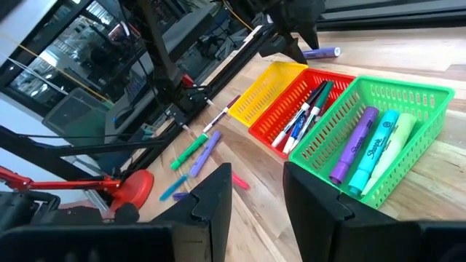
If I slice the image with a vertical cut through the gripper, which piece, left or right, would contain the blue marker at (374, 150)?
right
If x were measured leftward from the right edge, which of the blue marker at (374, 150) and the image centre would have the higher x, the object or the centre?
the centre
